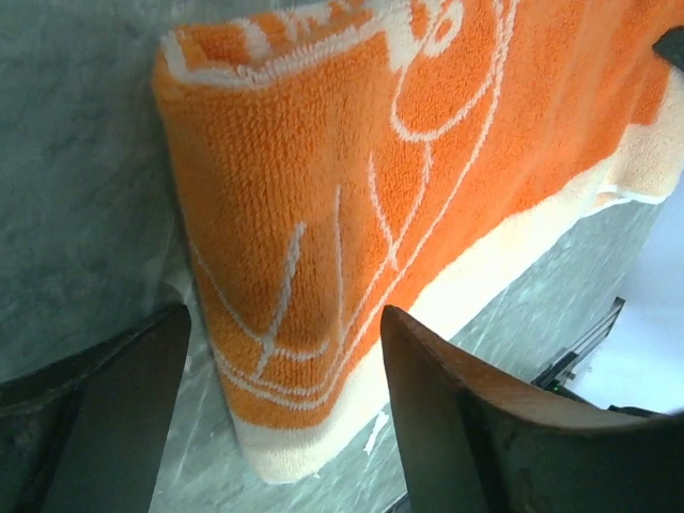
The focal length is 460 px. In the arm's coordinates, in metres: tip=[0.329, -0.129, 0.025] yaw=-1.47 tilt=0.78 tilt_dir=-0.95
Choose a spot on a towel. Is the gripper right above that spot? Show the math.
Towel: pixel (404, 134)
Spot straight below the gripper: (282, 313)
Offset right in the picture ≈ 0.047 m
Offset up in the picture ≈ 0.050 m
Picture right, in the arm's axes = (cos(yaw), sin(yaw)) = (cos(-1.47), sin(-1.47)) = (0.101, -0.995)
Picture up, in the arm's axes = (-sin(yaw), cos(yaw)) = (0.995, 0.101)
Move = offset right × picture right + offset up × picture up = 0.047 × (0.101, -0.995) + 0.050 × (0.995, 0.101) = (0.054, -0.042) m
Goal = tip + move = (0.329, -0.129) + (0.054, -0.042) = (0.383, -0.171) m
Distance to move = √(0.054² + (-0.042)²) = 0.068 m
Lined up (within 0.02 m)? 0.068 ≥ 0.02, so no
